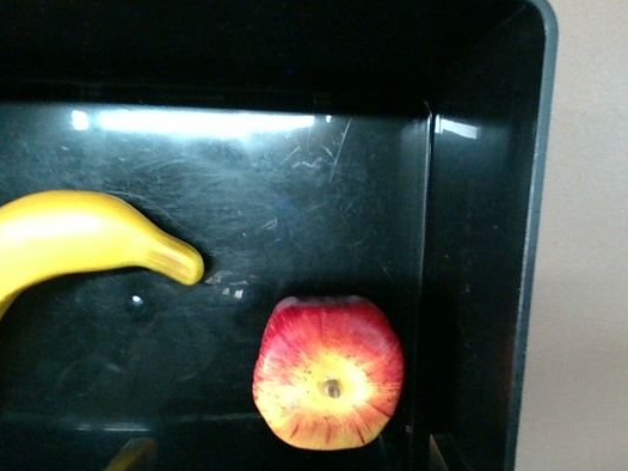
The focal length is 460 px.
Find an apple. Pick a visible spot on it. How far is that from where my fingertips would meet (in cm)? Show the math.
Where the fingertips would meet: pixel (295, 447), depth: about 16.4 cm
Apple: pixel (327, 373), depth: about 18.4 cm
Ahead = object depth - fingertip depth = 18.4 - 16.4 = 2.0 cm
Right of the fingertips: about 1.1 cm
Down from the fingertips: about -2.2 cm
Total distance = sqrt(ahead^2 + right^2 + down^2) = sqrt(2.0^2 + 1.1^2 + (-2.2)^2) = 3.2 cm
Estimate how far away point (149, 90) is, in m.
0.223
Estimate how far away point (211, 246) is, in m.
0.238
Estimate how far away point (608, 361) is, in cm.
26.4
